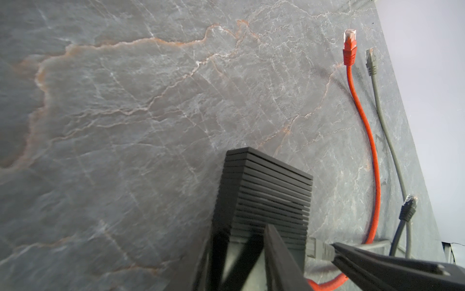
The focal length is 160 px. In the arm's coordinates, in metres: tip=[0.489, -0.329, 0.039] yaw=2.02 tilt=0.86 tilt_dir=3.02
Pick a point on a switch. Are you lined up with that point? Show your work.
Switch: at (266, 186)
Spot straight below the gripper: (233, 237)
Gap right in the picture: about 0.017 m
Gap up in the picture: about 0.026 m
Picture right, in the arm's axes = (cos(yaw), sin(yaw)) = (cos(2.02), sin(2.02)) = (-0.434, 0.901)
Picture up, in the arm's axes = (-sin(yaw), cos(yaw)) = (-0.901, -0.434)
Move = gap right * picture right + gap up * picture up = 0.017 * (-0.434, 0.901) + 0.026 * (-0.901, -0.434) = (-0.031, 0.004) m
New position = tip + move = (0.489, -0.329) + (-0.031, 0.004) = (0.458, -0.325) m
Length of the move = sqrt((-0.031)^2 + 0.004^2) = 0.031 m
Lined up (within 0.02 m)? 0.031 >= 0.02, so no
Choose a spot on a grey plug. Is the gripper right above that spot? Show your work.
Grey plug: at (318, 248)
Spot straight below the gripper: (233, 237)
Gap right in the picture: about 0.077 m
Gap up in the picture: about -0.018 m
Picture right, in the arm's axes = (cos(yaw), sin(yaw)) = (cos(2.02), sin(2.02)) = (-0.434, 0.901)
Picture up, in the arm's axes = (-sin(yaw), cos(yaw)) = (-0.901, -0.434)
Move = gap right * picture right + gap up * picture up = 0.077 * (-0.434, 0.901) + (-0.018) * (-0.901, -0.434) = (-0.017, 0.077) m
New position = tip + move = (0.489, -0.329) + (-0.017, 0.077) = (0.472, -0.252) m
Length of the move = sqrt((-0.017)^2 + 0.077^2) = 0.079 m
Lined up (within 0.02 m)? 0.079 >= 0.02, so no
